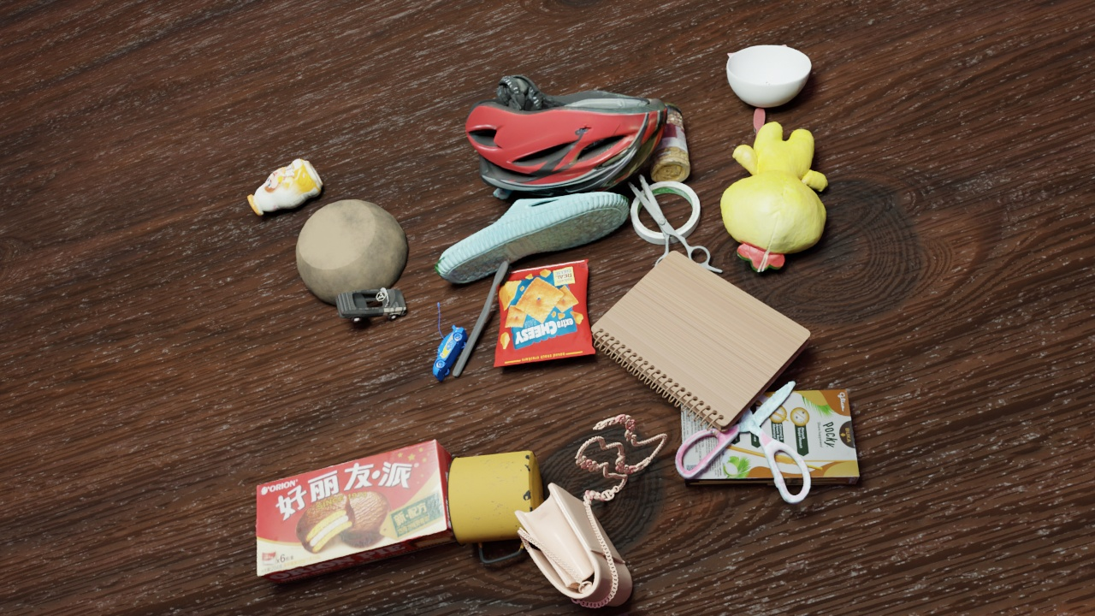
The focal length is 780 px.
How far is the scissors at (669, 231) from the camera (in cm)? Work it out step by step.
Edge pixels: (629, 184), (721, 272)
True span across the line of sight ≈ 16.9 cm
Apparent span = √((721 − 629)² + (272 − 184)²) = 127 px
Depth = focal length × true span ÷ apparent span = 780 × 16.9 ÷ 127 = 103.8 cm
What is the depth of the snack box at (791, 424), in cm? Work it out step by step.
Edge pixels: (682, 458), (855, 434)
True span across the line of sight ≈ 19.9 cm
Apparent span = √((855 − 682)² + (458 − 434)²) = 175 px
Depth = focal length × true span ÷ apparent span = 780 × 19.9 ÷ 175 = 88.7 cm
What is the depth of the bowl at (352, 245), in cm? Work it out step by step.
Edge pixels: (295, 251), (408, 251)
True span across the line of sight ≈ 16.2 cm
Apparent span = 408 − 295 = 113 px
Depth = focal length × true span ÷ apparent span = 780 × 16.2 ÷ 113 = 111.8 cm
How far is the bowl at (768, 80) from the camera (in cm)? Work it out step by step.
Edge pixels: (726, 72), (810, 72)
True span across the line of sight ≈ 12.0 cm
Apparent span = 810 − 726 = 84 px
Depth = focal length × true span ÷ apparent span = 780 × 12.0 ÷ 84 = 111.4 cm
